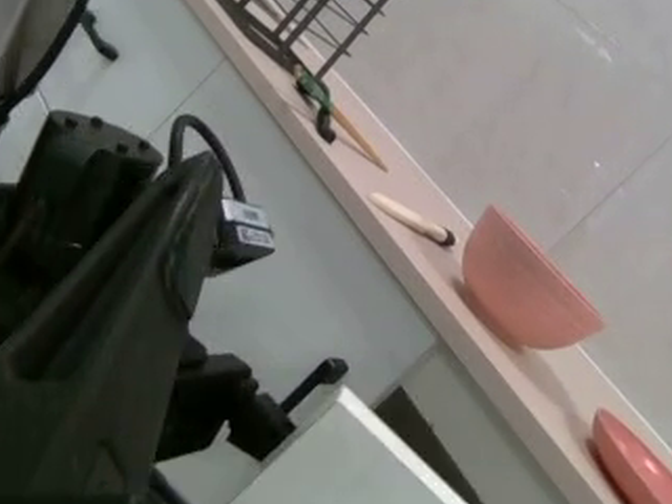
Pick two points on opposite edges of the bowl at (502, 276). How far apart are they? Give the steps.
Actual size ≈ 13.3 cm
Edge pixels: (466, 239), (571, 345)
Apparent size = √((571 - 466)² + (345 - 239)²) = 149 px
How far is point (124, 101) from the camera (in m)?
0.810
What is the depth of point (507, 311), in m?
0.571
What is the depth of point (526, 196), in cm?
120.9
